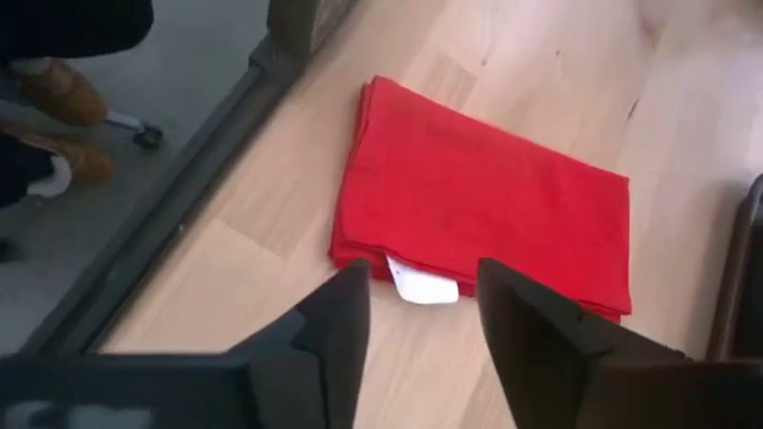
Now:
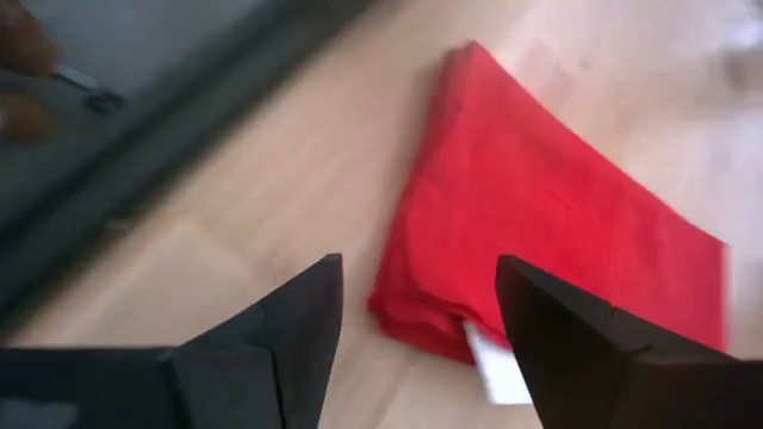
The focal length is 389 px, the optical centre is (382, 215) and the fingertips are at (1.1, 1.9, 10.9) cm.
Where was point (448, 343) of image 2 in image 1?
[375, 269]
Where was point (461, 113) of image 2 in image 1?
[369, 127]
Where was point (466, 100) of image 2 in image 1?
[373, 118]
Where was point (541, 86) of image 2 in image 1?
[448, 87]
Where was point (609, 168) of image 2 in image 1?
[503, 140]
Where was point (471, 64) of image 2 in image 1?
[375, 94]
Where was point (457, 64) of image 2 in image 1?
[366, 95]
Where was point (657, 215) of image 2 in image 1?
[555, 164]
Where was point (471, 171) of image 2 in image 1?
[388, 161]
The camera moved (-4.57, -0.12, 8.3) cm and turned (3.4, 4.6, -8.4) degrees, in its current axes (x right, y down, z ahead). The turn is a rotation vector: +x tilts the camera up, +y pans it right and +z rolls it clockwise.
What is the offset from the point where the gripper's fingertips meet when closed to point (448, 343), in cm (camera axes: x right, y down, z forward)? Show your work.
Match in image 1: (375, 269)
Lens distortion: small
With the camera's turn undone = (375, 269) rotated by (-3.4, -4.6, 8.4) degrees = (334, 289)
Disparity in x = 334 - 448 = -114 px
Pixels from centre = 334 - 382 = -48 px
Depth = (focal length * move right - pixels from centre * move ahead) / disparity = (389 * (-4.57) - (-48) * 8.3) / (-114) = (-1777.73 - (-398.4)) / (-114) = -1379.33 / (-114) = 12.1 cm
Right of the camera = (x - centre x) * depth / focal length = (448 - 382) * 12.1 / 389 = 2.1 cm
Down from the camera = (y - centre y) * depth / focal length = (343 - 215) * 12.1 / 389 = 4.0 cm
From the fingertips = (right, down, depth) - fingertips = (2.1, 4.0, 12.1) - (1.1, 1.9, 10.9) = (1.0, 2.1, 1.2) cm
Between the fingers? no
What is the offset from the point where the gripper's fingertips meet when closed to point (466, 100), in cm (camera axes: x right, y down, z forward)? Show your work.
Match in image 1: (373, 118)
Lens distortion: small
With the camera's turn undone = (373, 118) rotated by (-3.4, -4.6, 8.4) degrees = (355, 139)
Disparity in x = 355 - 466 = -111 px
Pixels from centre = 355 - 382 = -27 px
Depth = (focal length * move right - pixels from centre * move ahead) / disparity = (389 * (-4.57) - (-27) * 8.3) / (-111) = (-1777.73 - (-224.1)) / (-111) = -1553.63 / (-111) = 14.0 cm
Right of the camera = (x - centre x) * depth / focal length = (466 - 382) * 14.0 / 389 = 3.0 cm
Down from the camera = (y - centre y) * depth / focal length = (100 - 215) * 14.0 / 389 = -4.1 cm
From the fingertips = (right, down, depth) - fingertips = (3.0, -4.1, 14.0) - (1.1, 1.9, 10.9) = (1.9, -6.0, 3.1) cm
Between the fingers? no
